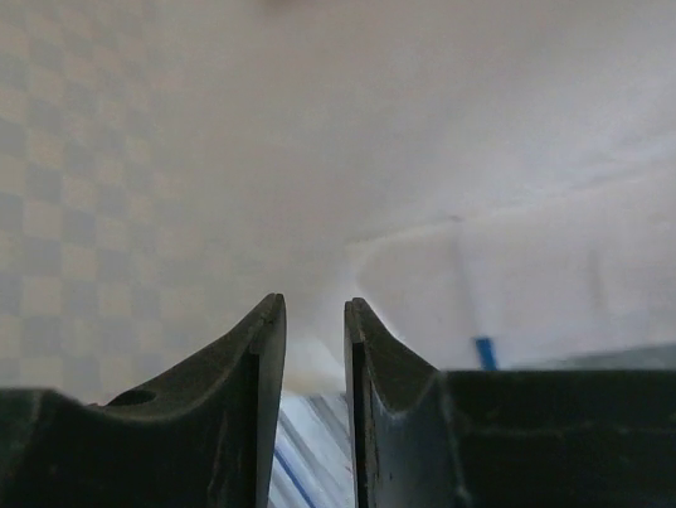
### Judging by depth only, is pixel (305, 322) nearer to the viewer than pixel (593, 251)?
no

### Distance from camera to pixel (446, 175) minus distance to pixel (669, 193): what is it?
3.7 cm

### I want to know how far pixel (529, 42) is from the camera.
17.5 cm

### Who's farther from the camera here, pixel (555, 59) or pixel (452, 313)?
pixel (452, 313)

